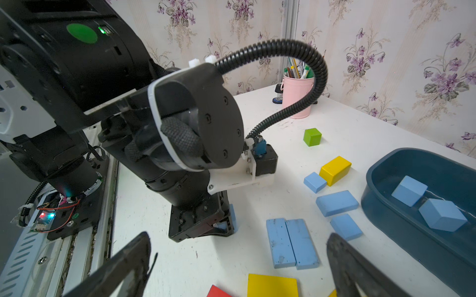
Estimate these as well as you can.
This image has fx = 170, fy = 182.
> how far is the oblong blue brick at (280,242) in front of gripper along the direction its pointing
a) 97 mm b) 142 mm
a
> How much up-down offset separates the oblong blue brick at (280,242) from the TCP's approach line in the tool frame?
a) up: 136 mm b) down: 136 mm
b
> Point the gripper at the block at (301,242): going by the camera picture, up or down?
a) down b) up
a
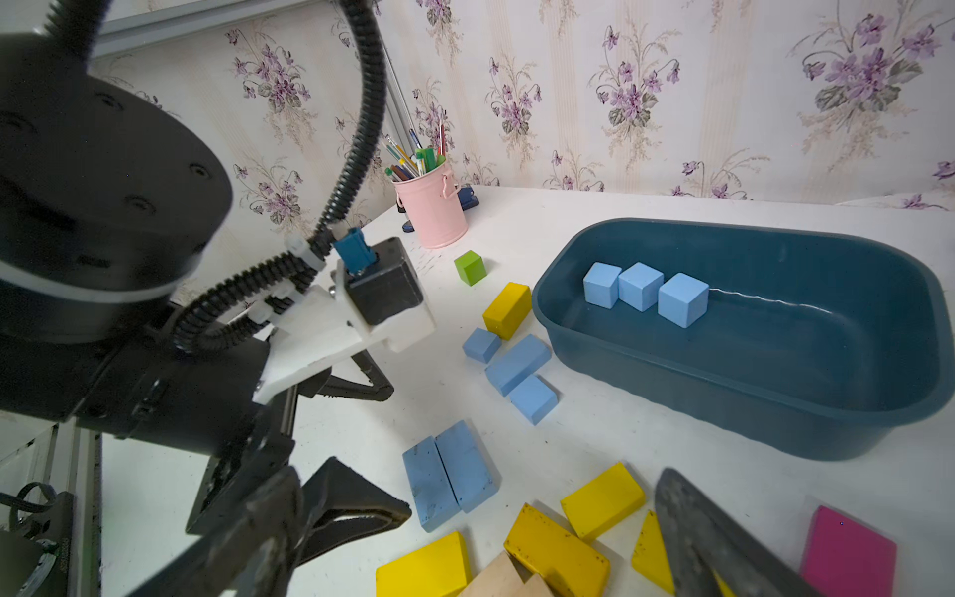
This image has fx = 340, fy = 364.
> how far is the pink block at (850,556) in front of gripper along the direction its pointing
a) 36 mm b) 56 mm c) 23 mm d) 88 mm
a
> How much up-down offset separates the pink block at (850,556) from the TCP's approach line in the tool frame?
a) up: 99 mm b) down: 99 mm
b
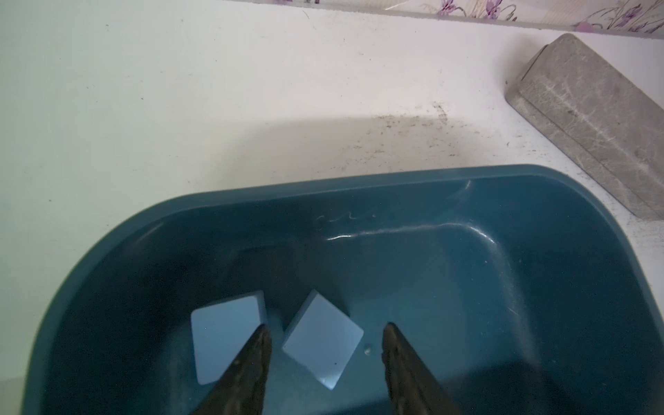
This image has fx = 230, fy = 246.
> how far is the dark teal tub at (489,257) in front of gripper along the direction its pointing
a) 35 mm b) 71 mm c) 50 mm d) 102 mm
b
